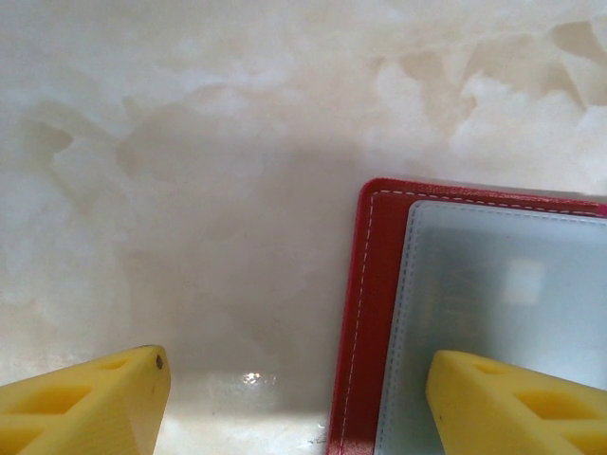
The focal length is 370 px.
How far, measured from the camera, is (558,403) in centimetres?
6.9

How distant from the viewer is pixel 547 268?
0.302 feet

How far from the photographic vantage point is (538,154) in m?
0.093

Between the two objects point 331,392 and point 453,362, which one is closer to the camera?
point 453,362

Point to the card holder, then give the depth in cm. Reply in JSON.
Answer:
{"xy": [365, 314], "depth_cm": 9.7}

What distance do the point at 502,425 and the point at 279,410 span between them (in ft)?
0.196

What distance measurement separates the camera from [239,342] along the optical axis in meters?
0.102

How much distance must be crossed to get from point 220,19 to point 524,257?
0.313ft

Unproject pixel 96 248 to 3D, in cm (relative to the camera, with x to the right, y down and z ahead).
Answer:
(-5.4, 0.5, 9.9)

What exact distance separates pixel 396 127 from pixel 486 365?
0.059 metres

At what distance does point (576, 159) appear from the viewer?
93 mm

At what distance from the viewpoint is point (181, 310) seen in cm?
10.1

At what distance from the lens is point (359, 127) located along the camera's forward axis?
0.093 metres

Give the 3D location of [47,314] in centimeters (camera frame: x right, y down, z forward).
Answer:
(-6.9, 2.3, 10.2)

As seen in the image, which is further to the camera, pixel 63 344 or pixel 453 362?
pixel 63 344

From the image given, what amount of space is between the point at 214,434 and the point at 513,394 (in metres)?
0.079

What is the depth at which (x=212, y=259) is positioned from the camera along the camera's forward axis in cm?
9.9

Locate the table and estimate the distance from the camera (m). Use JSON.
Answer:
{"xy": [238, 190], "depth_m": 0.096}
